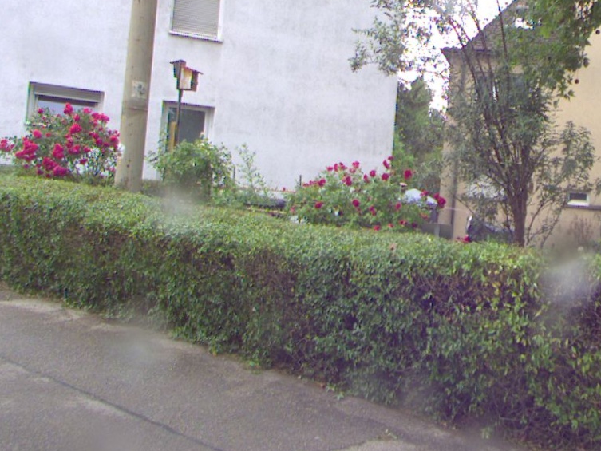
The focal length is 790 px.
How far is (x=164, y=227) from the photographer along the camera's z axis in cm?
657

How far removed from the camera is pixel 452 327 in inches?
180

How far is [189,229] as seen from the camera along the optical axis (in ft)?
20.9

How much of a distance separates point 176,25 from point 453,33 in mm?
8820

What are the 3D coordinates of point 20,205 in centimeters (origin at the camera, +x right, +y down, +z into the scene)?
(-262, -19, 802)

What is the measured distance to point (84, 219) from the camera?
7.30 m

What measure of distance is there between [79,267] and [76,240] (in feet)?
0.86

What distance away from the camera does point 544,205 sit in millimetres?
6972

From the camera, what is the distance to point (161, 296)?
21.8 ft

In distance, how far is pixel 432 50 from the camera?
6692 millimetres

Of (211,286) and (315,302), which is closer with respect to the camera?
(315,302)

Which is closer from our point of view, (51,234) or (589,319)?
(589,319)

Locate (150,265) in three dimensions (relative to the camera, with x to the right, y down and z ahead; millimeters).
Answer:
(-1192, 309, 6682)

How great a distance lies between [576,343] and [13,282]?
6.25 m

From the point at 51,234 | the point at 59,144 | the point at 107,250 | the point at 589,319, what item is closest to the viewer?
the point at 589,319

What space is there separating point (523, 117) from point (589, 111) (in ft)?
66.7

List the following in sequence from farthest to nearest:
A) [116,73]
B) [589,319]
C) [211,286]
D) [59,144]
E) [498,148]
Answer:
[116,73], [59,144], [498,148], [211,286], [589,319]

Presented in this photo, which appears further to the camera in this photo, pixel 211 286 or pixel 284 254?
pixel 211 286

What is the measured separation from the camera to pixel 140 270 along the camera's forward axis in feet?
22.1

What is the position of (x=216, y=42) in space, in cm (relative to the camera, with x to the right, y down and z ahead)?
(-146, -317, 1451)

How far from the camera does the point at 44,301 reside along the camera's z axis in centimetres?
796

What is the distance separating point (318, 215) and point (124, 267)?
1844 millimetres

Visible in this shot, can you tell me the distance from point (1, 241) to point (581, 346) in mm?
6456
